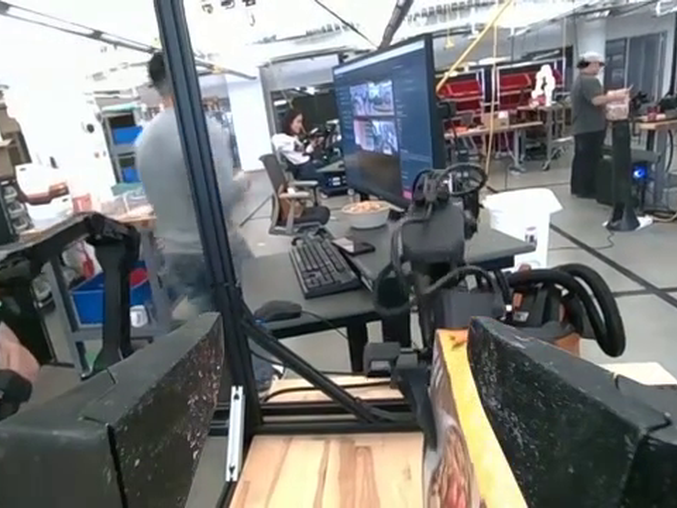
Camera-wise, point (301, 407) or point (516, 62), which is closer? That's point (301, 407).
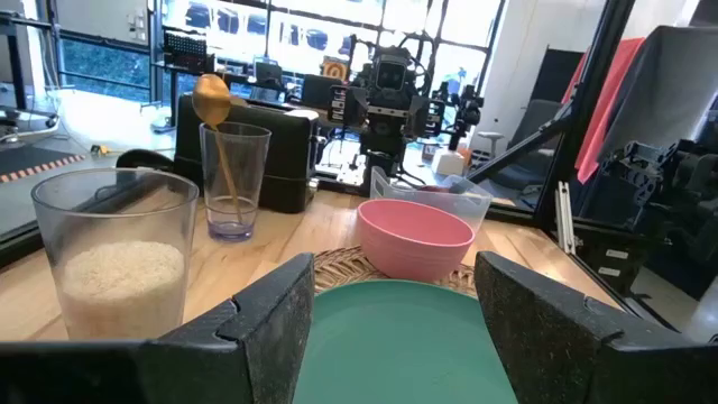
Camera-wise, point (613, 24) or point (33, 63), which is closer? That's point (613, 24).
